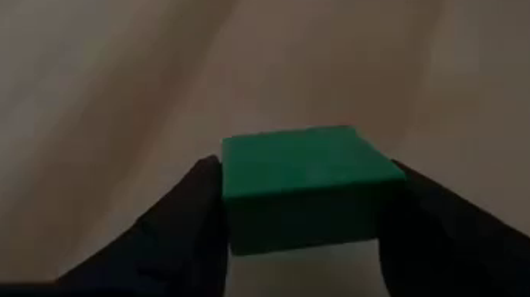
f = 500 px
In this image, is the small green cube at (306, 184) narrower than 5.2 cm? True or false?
True
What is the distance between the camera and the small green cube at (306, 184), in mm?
~87 mm
